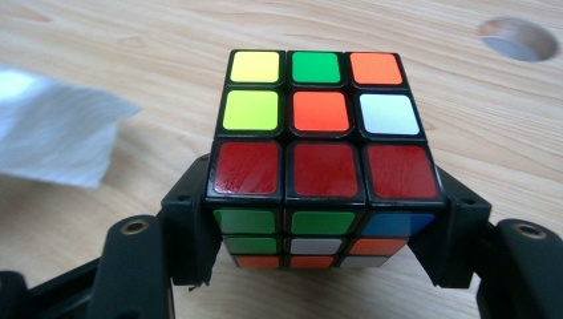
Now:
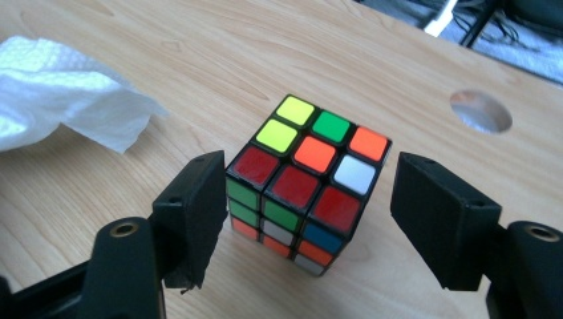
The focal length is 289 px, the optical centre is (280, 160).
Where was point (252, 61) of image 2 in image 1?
[236, 39]
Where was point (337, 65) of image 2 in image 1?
[337, 23]
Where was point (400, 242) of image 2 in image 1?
hidden
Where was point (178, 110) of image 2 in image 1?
[161, 119]
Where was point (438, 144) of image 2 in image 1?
[485, 88]
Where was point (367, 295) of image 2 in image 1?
[470, 303]
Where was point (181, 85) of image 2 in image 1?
[156, 87]
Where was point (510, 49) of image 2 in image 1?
out of view
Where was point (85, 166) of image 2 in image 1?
[57, 219]
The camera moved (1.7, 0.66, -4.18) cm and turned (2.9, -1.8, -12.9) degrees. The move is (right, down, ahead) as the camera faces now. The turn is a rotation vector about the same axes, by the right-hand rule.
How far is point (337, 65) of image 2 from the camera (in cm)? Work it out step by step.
Match in image 1: (337, 23)
Lens distortion: small
Corrected for the turn = (337, 23) rotated by (-2.9, 1.8, 12.9) degrees = (372, 56)
Shift in x = 372 - 337 = 35 px
Pixels from centre = 372 - 280 = 92 px
Depth = (focal length × move right - pixels from centre × move ahead) / shift = (289 × 1.7 - 92 × (-4.18)) / 35 = (491.3 - (-384.56)) / 35 = 875.86 / 35 = 25.0 cm
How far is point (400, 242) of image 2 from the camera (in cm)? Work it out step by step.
Match in image 1: hidden, so can't triangulate
Estimated depth ≈ 16.3 cm
